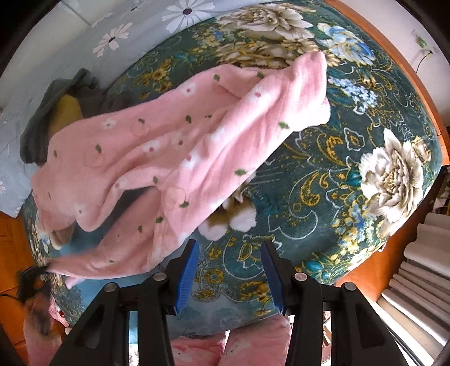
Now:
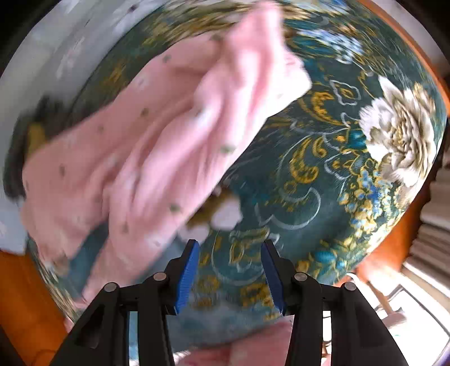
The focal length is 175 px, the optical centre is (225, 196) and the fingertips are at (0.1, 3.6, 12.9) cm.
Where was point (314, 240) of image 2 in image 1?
[308, 252]
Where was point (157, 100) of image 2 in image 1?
[201, 111]
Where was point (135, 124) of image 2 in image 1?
[176, 126]
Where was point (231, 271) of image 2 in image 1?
[237, 267]
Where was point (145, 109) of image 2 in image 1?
[188, 115]
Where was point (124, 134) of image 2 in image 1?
[164, 131]
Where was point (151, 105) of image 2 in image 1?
[194, 113]
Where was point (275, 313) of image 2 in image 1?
[266, 310]
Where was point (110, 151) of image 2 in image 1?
[148, 142]
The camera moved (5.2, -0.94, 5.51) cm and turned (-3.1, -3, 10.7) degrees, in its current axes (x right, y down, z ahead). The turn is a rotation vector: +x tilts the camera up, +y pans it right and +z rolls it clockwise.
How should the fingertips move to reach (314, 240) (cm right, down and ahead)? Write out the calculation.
Match in image 1: (308, 252)
Lens distortion: large, but it has little effect on this depth
Corrected for the turn = (308, 252) rotated by (3.1, 3, -10.7) degrees = (327, 226)
Shift in y = 226 - 240 = -14 px
Pixels from centre = 226 - 196 = 30 px
Depth = (focal length * move down - pixels from centre * move ahead) / shift = (175 * (-0.94) - 30 * 5.51) / (-14) = (-164.5 - 165.3) / (-14) = -329.8 / (-14) = 23.6 cm
Right of the camera ≈ 13.6 cm
Down from the camera ≈ 6.7 cm
Offset = (right, down, depth) - fingertips = (13.6, 6.7, 23.6) - (0.1, 3.6, 12.9) = (13.5, 3.1, 10.7) cm
Would the fingertips close on that exact spot? no
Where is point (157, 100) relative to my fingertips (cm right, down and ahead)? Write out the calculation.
Match in image 1: (201, 111)
Lens distortion: too large to triangulate
Depth ≈ 24.4 cm
Right of the camera ≈ -11.4 cm
Down from the camera ≈ -16.0 cm
Offset = (right, down, depth) - fingertips = (-11.4, -16.0, 24.4) - (0.1, 3.6, 12.9) = (-11.5, -19.6, 11.5) cm
Would the fingertips close on that exact spot? no
